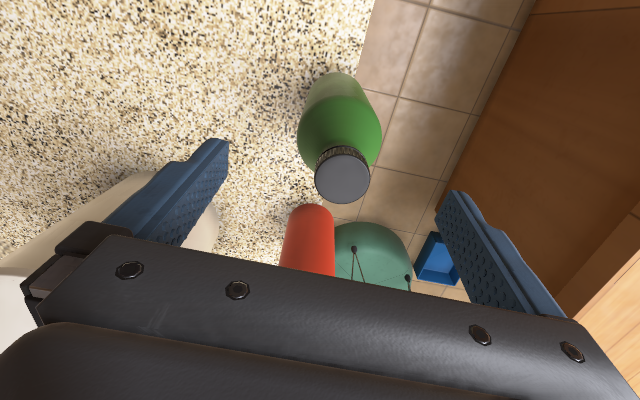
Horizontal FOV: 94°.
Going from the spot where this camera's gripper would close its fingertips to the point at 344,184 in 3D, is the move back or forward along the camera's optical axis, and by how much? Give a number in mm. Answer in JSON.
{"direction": "forward", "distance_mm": 28}

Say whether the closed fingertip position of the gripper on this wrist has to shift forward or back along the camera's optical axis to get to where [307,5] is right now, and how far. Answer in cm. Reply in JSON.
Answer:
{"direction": "forward", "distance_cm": 16.8}

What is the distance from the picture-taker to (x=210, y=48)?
0.34 meters

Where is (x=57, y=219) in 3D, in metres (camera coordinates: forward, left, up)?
(0.471, 0.414, -0.031)

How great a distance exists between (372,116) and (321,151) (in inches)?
2.11

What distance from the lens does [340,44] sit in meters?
0.34

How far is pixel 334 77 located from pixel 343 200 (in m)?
0.18

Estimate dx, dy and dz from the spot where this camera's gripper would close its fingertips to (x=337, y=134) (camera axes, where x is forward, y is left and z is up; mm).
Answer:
(50, -3, 35)

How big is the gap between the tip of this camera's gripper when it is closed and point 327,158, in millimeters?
25

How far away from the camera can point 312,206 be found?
0.43 meters

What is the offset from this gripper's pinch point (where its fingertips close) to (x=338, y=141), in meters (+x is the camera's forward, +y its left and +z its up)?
(0.046, -0.003, 0.030)

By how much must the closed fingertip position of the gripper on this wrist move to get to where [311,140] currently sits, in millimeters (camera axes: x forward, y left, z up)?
(64, 15, 34)

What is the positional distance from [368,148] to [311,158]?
4.2 cm

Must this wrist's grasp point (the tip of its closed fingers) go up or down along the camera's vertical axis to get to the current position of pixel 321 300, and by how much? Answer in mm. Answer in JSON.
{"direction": "down", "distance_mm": 29}

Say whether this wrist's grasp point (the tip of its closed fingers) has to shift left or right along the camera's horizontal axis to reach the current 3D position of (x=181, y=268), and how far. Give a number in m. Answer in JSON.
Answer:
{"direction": "left", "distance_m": 0.037}

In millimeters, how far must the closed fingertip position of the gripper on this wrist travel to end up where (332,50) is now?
249

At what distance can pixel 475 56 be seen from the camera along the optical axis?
3.778 ft

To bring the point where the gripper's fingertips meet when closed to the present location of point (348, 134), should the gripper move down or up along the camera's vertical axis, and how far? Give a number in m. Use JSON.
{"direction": "up", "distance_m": 0.036}

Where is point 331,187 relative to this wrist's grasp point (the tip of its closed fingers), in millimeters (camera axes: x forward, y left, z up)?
(29, 2, -1)

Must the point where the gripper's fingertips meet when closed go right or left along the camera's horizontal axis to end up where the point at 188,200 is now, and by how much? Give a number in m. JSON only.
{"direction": "left", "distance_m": 0.055}
